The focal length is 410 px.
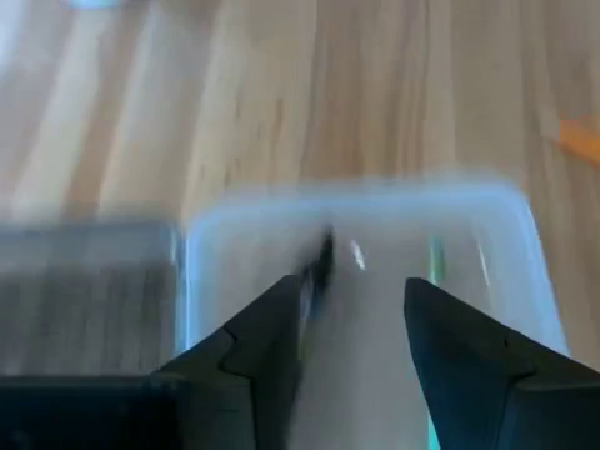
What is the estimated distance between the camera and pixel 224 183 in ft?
0.68

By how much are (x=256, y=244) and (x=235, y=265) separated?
14mm

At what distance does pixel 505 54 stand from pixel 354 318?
16.7 centimetres

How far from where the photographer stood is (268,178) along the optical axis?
0.674ft

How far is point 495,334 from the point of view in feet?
0.23

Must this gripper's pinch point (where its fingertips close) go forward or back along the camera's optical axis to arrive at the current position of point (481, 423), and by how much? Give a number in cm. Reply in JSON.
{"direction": "back", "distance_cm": 4.3}

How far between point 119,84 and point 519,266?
22.9 cm

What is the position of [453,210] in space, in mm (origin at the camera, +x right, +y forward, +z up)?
(73, 188, 7)

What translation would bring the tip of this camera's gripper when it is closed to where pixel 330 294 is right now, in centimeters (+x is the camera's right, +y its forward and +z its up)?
(-0.3, 7.1, -1.1)

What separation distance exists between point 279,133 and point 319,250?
69mm

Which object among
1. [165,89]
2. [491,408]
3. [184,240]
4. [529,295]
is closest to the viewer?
[491,408]

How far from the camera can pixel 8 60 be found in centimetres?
24.4

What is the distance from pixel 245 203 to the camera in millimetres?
201

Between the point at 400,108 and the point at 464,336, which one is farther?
the point at 400,108

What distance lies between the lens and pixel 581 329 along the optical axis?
16.7 cm

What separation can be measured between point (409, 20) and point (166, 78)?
0.464 ft

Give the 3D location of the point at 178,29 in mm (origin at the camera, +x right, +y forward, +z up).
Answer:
(-71, 241, 115)

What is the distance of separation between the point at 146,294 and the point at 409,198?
0.13 meters

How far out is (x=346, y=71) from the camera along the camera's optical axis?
0.22 meters

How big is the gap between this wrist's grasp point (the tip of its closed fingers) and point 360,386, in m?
0.07

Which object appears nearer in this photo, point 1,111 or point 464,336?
point 464,336

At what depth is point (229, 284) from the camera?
0.19m

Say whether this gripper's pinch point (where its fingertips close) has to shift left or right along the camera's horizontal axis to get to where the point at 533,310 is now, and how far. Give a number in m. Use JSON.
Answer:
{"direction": "right", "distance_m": 0.085}

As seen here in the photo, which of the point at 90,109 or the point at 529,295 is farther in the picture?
the point at 90,109

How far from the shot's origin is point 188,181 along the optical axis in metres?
0.21

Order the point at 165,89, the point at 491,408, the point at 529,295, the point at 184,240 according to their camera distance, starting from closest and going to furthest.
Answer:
the point at 491,408, the point at 529,295, the point at 184,240, the point at 165,89

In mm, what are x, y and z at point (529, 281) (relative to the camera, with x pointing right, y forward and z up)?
(102, 174, -25)
